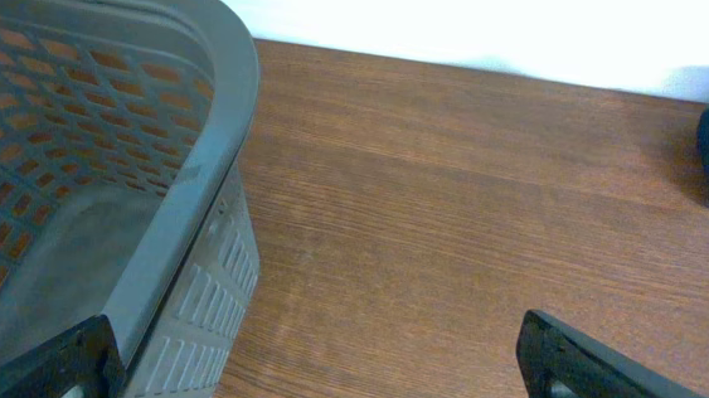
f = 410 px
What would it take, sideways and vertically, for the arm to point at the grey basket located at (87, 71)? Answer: 0.152 metres to the left; 0.026 metres up.
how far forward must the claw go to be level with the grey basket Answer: 0.203 metres.
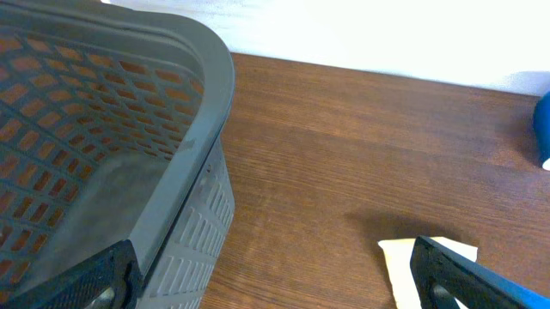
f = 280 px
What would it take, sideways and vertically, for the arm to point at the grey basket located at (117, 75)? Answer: 0.154 metres to the left; 0.023 metres up.
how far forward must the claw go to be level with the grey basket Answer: 0.206 metres.
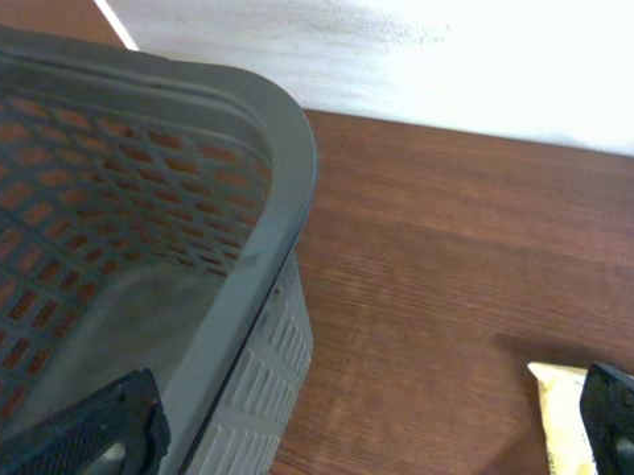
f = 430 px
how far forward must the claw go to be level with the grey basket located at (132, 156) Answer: 0.210 metres.
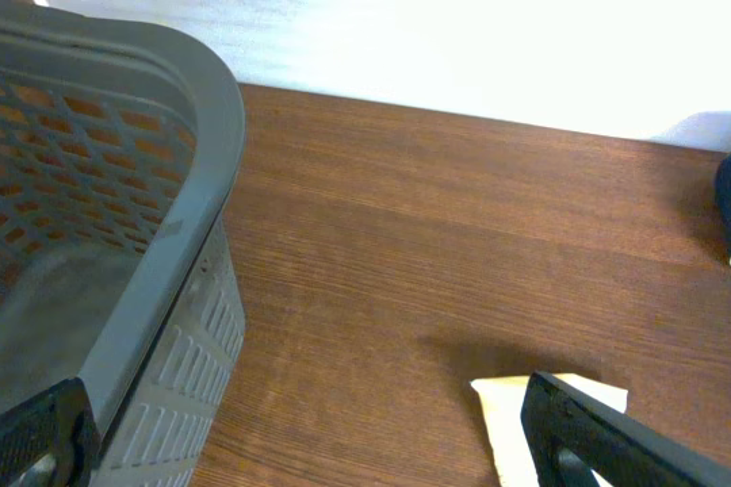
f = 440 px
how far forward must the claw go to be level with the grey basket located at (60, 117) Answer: 0.201 metres.
